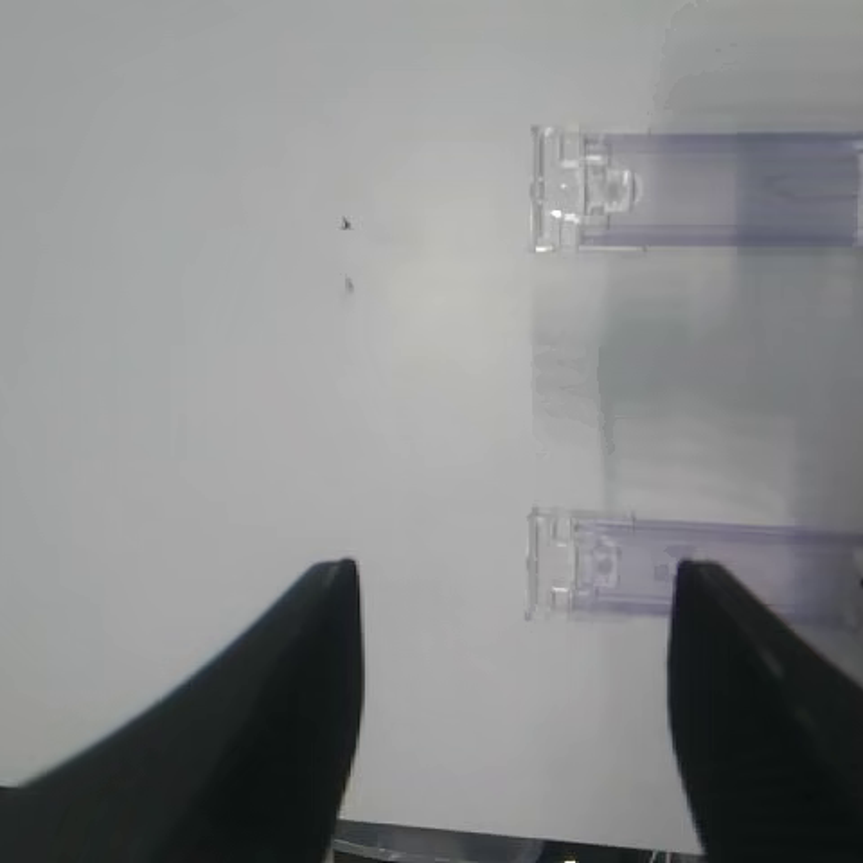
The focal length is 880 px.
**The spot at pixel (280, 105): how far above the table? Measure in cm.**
About 0.0 centimeters.

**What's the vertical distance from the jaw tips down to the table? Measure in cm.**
About 17.9 centimeters.

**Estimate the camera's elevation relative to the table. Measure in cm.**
About 29.0 centimeters.

